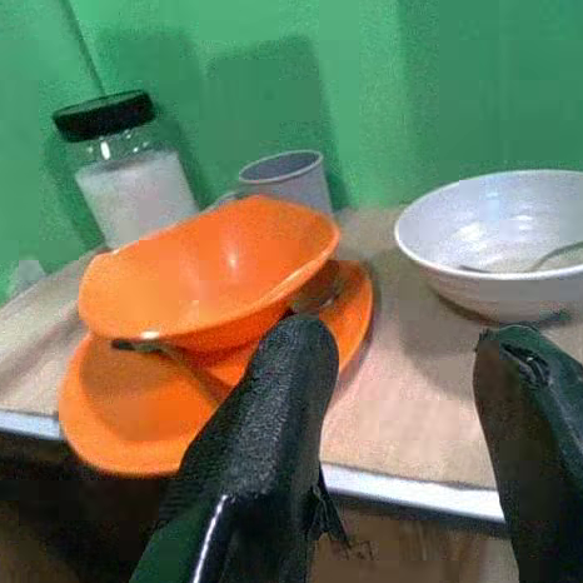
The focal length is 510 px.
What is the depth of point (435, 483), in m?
0.24
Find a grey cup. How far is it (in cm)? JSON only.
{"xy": [287, 179], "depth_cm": 43.0}
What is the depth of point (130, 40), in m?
0.51
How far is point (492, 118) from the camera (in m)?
0.44
